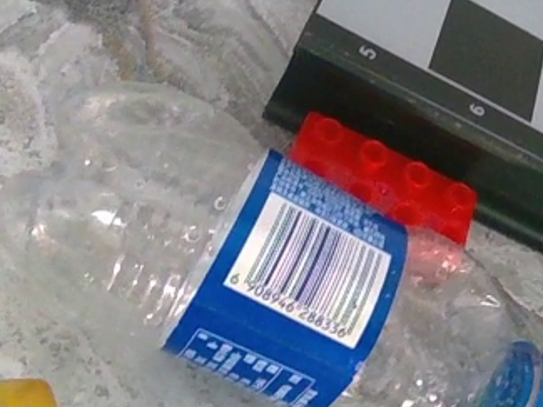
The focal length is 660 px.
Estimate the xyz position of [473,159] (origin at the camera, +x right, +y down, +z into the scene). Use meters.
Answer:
(0.065, -0.014, 0.204)

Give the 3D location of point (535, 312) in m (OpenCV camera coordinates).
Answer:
(0.094, 0.039, 0.225)

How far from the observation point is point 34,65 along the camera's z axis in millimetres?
216

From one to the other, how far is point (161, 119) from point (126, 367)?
0.071m

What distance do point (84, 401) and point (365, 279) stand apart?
8.2cm

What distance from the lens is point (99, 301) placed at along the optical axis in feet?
0.490

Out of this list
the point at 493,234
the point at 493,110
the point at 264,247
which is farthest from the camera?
the point at 493,234

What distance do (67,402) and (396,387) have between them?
86 mm

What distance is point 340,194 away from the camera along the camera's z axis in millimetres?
166

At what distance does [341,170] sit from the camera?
0.202 m

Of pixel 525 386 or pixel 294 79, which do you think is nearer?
pixel 525 386

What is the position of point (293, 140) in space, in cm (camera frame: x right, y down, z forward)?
(0.8, -2.2, 22.9)

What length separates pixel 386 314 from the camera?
0.150 metres

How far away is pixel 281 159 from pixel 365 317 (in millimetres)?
44

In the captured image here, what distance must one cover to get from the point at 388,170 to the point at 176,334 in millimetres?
89

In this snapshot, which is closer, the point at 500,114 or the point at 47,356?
the point at 47,356

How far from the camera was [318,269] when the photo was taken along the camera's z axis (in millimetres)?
150

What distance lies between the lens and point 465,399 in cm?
15.6

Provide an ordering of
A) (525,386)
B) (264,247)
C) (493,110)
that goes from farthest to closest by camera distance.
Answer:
(493,110) → (525,386) → (264,247)

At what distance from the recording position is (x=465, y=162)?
20.8 cm

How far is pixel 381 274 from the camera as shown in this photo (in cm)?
15.3

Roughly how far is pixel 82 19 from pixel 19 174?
6.0cm
